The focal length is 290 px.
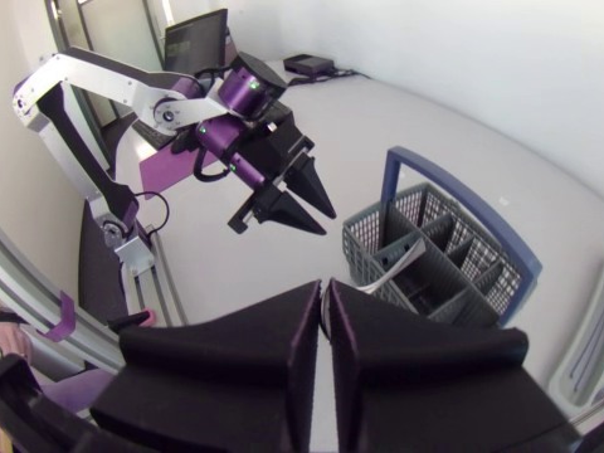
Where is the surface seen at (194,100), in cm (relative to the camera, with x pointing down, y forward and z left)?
(-13.9, 28.2, 12.3)

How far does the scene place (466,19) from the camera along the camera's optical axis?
52.8 centimetres

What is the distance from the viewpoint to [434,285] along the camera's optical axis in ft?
1.149

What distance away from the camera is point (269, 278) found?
46.8 centimetres

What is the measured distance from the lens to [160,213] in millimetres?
635

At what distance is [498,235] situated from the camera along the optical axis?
201 mm

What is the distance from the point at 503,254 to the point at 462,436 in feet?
1.121

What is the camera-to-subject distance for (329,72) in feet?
3.457

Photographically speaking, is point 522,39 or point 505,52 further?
point 505,52

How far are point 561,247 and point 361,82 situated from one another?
887 mm

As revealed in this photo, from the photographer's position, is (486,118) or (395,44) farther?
(395,44)

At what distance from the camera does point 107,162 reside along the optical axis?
2370 millimetres

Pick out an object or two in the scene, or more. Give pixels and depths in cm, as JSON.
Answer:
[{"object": "basket", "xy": [442, 257], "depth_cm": 32.1}]

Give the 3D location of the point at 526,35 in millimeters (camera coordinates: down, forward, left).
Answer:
(-461, 411, -533)

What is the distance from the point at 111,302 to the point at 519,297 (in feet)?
6.217

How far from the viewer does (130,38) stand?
2.746 m

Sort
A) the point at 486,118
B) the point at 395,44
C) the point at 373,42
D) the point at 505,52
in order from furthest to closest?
1. the point at 373,42
2. the point at 395,44
3. the point at 486,118
4. the point at 505,52

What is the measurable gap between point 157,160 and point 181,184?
0.214m
